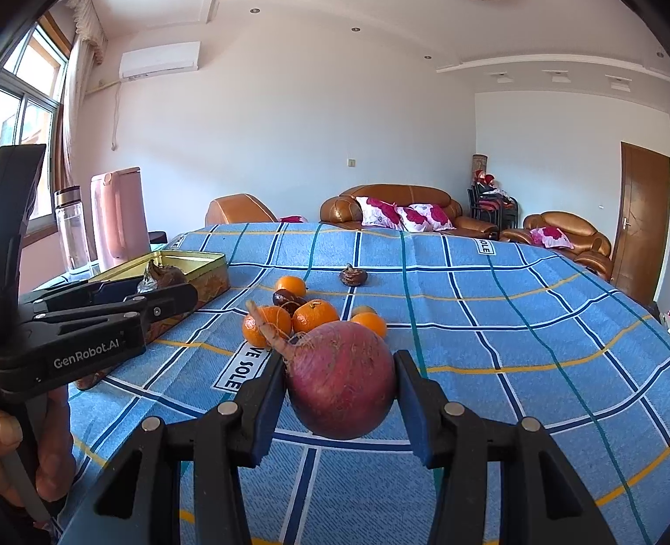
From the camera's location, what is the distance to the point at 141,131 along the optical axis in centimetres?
174.7

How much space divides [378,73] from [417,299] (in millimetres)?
3473

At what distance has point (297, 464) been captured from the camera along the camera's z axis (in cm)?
13.2

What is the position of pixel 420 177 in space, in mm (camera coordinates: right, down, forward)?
(1168, -1321, 3430)

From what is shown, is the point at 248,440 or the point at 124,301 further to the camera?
the point at 124,301

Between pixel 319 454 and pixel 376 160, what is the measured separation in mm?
3306

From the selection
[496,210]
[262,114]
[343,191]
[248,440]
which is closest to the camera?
[248,440]

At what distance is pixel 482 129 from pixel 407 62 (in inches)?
70.61

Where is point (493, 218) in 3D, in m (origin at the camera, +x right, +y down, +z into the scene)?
(2.272, -0.799, 3.334)

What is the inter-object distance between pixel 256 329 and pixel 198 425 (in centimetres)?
17.7

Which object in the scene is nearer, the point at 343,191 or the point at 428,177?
the point at 343,191

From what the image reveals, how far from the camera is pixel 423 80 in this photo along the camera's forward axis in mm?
2990

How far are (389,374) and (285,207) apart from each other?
276.7cm

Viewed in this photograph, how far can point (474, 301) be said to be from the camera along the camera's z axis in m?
0.337

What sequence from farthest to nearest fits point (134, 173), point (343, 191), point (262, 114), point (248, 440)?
1. point (343, 191)
2. point (262, 114)
3. point (134, 173)
4. point (248, 440)

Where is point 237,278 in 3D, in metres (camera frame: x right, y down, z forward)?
(-0.162, 0.009, 0.426)

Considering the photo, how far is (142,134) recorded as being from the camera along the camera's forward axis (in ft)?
5.777

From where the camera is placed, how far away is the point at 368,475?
124mm

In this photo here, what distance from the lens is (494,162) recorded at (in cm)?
362.2

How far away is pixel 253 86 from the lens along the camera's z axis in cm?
212.3

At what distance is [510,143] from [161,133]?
15.266 ft

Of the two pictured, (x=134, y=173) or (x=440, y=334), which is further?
(x=134, y=173)

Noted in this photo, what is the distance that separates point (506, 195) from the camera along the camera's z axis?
3329mm
